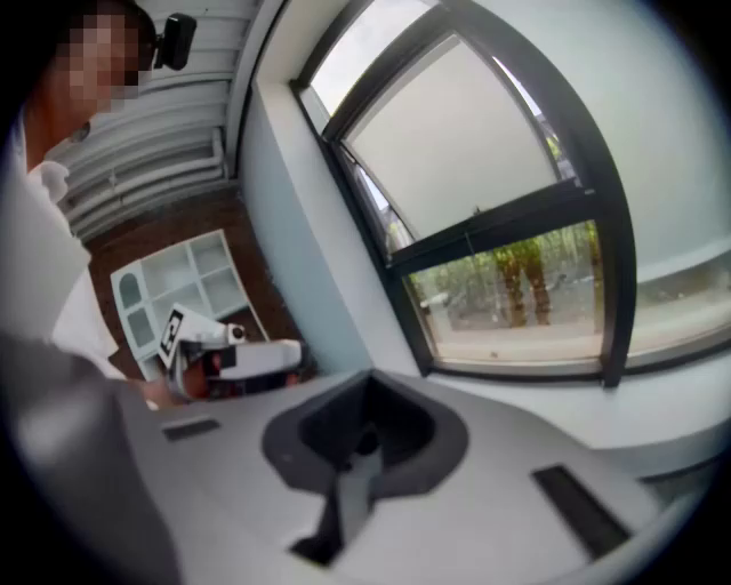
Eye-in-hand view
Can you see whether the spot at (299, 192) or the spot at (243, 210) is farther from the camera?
The spot at (243, 210)

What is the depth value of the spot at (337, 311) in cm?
~80.4 cm

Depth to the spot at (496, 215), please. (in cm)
~43.9 cm

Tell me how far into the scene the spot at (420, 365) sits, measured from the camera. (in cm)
~92.7 cm

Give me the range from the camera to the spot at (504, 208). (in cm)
~41.5 cm

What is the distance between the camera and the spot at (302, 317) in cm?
~136.0 cm

